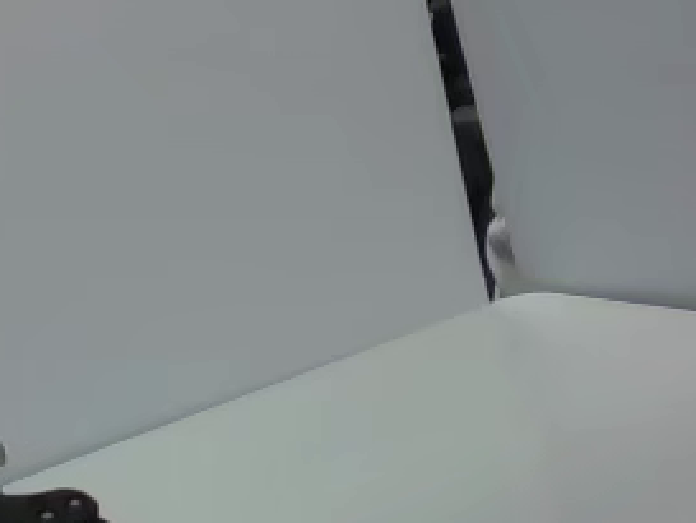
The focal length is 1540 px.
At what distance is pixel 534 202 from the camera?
1004 millimetres

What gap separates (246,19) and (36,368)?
0.792 feet

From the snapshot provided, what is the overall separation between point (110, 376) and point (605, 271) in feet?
1.004

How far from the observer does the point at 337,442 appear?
0.802m

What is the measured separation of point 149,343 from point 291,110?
166 millimetres

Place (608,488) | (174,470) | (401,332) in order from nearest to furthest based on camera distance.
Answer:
(608,488) → (174,470) → (401,332)

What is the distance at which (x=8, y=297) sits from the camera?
2.879ft

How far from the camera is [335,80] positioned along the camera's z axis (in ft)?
3.156

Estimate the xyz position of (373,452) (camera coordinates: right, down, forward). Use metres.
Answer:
(0.013, 0.096, 0.773)

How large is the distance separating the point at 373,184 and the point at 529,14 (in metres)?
0.135

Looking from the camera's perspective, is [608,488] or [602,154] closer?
[608,488]

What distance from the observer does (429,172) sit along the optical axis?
3.274 feet

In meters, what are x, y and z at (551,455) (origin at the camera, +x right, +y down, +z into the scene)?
(0.092, 0.088, 0.706)

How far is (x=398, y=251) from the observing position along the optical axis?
992 mm

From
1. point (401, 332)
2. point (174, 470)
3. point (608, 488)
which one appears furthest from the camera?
point (401, 332)

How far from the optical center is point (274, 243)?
3.123ft

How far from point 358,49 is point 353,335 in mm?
176

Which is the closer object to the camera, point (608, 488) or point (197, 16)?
point (608, 488)

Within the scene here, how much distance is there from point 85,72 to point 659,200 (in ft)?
1.088

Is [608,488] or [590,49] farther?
[590,49]

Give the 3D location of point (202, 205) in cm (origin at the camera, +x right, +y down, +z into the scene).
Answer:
(-8.7, -3.4, 92.8)

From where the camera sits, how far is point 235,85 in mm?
932

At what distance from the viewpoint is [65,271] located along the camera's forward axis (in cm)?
89.1
